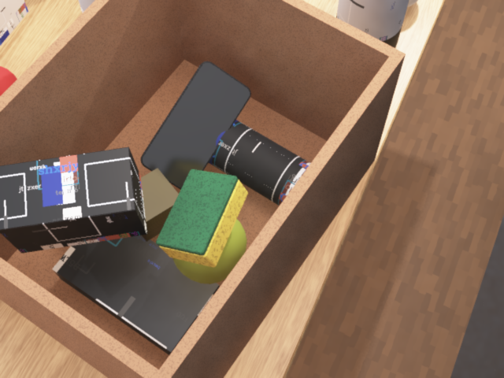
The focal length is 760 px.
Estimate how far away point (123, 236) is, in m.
0.778
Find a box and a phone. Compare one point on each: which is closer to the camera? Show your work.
Box: pixel (72, 200), depth ≈ 71.7 cm
Phone: pixel (196, 124), depth ≈ 89.0 cm
Depths: 71.7 < 89.0
Closer: box
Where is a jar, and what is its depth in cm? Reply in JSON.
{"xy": [258, 162], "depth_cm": 88.2}
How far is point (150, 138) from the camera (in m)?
0.966
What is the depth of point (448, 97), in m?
1.856
